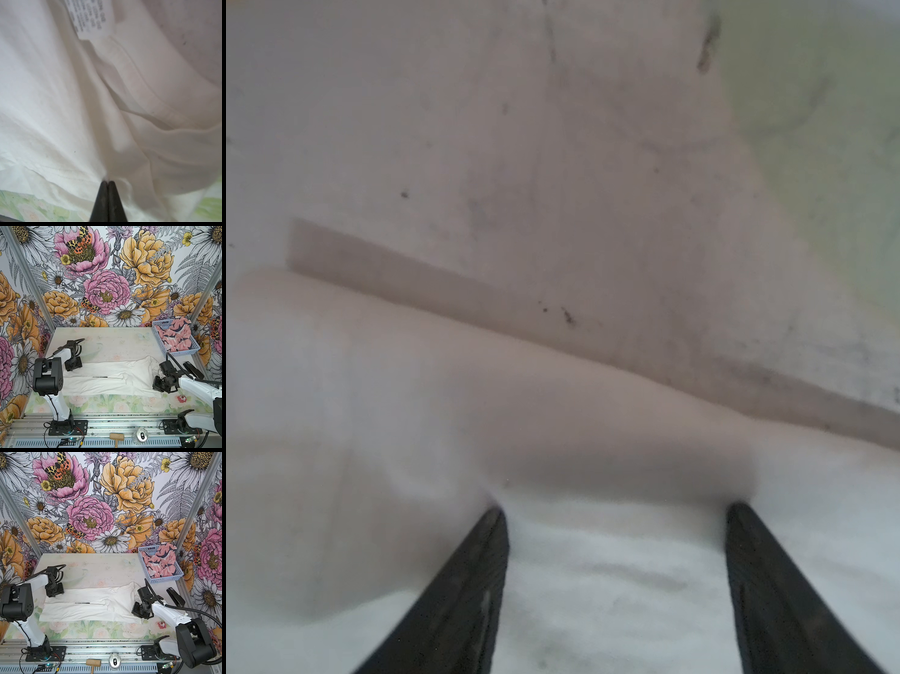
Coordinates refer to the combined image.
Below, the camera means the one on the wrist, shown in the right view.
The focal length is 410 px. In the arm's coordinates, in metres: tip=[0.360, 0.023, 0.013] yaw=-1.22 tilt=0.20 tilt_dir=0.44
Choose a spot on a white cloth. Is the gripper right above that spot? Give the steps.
White cloth: at (619, 580)
Where the gripper would land: (616, 536)
Offset right in the picture ≈ 0.001 m
Offset up in the picture ≈ -0.015 m
Picture right, in the arm's axes = (cos(yaw), sin(yaw)) = (cos(-1.22), sin(-1.22)) = (0.344, -0.939)
Picture up, in the arm's axes = (-sin(yaw), cos(yaw)) = (0.939, 0.344)
Move = offset right × picture right + offset up × picture up = 0.001 × (0.344, -0.939) + (-0.015) × (0.939, 0.344) = (-0.014, -0.006) m
Target = tip + move = (0.360, 0.023) + (-0.014, -0.006) = (0.346, 0.017) m
Distance to move = √((-0.014)² + (-0.006)²) = 0.015 m
Lined up (within 0.02 m)? 0.015 < 0.02, so yes
